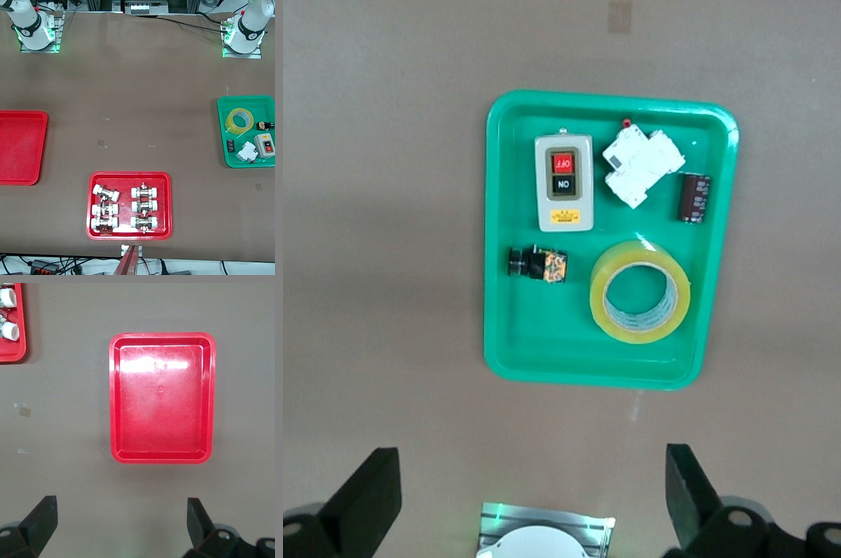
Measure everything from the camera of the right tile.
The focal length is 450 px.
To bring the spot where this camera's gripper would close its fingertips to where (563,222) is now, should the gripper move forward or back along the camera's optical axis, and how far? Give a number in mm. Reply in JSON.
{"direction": "forward", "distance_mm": 308}

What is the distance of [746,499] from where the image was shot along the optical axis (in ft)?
2.067

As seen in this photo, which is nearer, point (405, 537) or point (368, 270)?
point (368, 270)

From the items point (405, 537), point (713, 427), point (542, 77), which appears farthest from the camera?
point (405, 537)

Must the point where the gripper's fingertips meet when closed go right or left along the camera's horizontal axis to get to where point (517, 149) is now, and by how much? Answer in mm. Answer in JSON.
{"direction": "left", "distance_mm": 39}

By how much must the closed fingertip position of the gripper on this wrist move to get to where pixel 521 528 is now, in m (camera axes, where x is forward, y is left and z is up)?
(0.485, 0.049, -0.299)

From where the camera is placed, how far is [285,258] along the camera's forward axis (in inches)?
21.33

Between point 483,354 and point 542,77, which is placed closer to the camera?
point 542,77

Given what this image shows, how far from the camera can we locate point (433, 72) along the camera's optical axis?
47.8cm

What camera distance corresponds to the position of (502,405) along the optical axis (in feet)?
1.948

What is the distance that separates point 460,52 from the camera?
47.2 centimetres

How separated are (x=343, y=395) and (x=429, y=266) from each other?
223mm

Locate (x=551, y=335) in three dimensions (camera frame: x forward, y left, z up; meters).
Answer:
(0.563, 0.012, -0.070)

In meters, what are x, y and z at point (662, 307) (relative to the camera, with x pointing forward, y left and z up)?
(0.527, -0.118, -0.033)

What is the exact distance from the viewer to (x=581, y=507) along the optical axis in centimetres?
64.1

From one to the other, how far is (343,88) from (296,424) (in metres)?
0.443

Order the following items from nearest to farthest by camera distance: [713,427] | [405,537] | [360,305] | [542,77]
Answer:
[542,77], [360,305], [713,427], [405,537]

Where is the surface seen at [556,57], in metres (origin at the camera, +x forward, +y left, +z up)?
(0.471, 0.006, 0.231)

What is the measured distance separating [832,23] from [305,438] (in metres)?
0.807

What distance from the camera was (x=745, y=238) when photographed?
1.715 ft

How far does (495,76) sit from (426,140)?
0.335ft

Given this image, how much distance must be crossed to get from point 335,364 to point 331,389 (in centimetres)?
3.8

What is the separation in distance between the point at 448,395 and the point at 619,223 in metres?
0.314

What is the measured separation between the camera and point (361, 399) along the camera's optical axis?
23.47 inches

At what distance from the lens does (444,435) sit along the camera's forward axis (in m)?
0.610

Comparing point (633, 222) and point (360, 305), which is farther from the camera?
point (360, 305)

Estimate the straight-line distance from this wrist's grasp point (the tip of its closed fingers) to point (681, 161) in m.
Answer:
0.379
